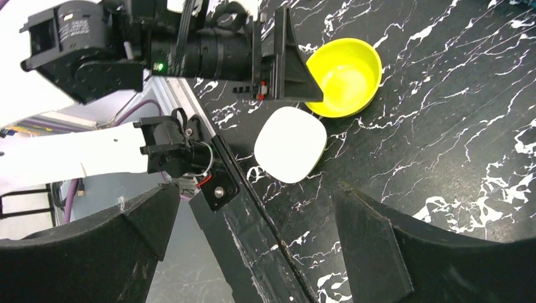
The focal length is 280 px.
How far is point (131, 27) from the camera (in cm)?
23.3
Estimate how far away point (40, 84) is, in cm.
23.4
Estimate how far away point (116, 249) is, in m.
0.087
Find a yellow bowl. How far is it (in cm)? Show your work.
Pixel: (345, 62)
Endpoints: (343, 116), (344, 39)
Size in the image = √((344 - 343)² + (116 - 39)²) = 77 px
Physical size ≈ 10.7 cm
Distance = focal length · physical size / size in the image = 280 · 10.7 / 77 = 38.9 cm
